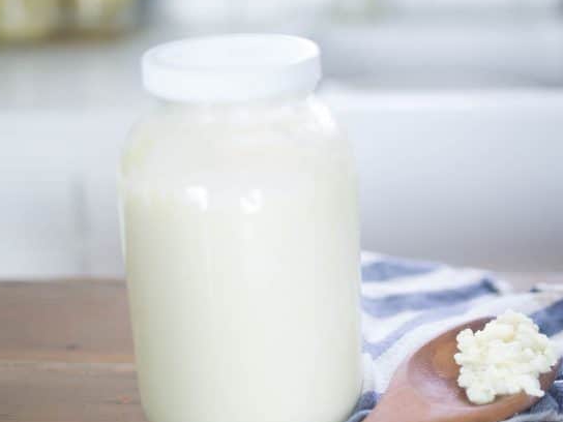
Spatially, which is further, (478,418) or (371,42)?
(371,42)

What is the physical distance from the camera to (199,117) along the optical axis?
1.94 feet

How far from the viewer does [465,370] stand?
2.27 feet

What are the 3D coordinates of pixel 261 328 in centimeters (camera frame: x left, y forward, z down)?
(1, 61, 7)

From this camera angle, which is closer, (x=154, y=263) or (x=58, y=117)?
(x=154, y=263)

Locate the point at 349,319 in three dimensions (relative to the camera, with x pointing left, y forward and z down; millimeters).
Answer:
(-45, 655, 71)

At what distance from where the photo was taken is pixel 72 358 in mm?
832

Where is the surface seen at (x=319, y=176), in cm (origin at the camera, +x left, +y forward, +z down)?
(-2, 60, -2)

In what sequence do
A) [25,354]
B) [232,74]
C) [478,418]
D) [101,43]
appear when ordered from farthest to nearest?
[101,43], [25,354], [478,418], [232,74]

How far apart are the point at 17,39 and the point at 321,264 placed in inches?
60.3

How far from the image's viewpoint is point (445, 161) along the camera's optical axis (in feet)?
5.08

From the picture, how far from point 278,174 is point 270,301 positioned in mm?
79

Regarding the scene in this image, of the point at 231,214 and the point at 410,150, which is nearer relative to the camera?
the point at 231,214

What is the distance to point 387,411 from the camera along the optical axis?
65 centimetres

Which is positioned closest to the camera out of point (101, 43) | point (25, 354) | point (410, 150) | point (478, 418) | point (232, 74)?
point (232, 74)

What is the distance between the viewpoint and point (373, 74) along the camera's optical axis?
202 centimetres

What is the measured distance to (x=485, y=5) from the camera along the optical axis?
2120 mm

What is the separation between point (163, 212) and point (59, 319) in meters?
0.36

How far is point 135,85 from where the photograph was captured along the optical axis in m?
1.71

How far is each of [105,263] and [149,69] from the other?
112 cm

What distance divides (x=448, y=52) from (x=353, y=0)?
0.23m

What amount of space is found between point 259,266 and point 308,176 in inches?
2.4

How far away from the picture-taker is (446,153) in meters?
1.54
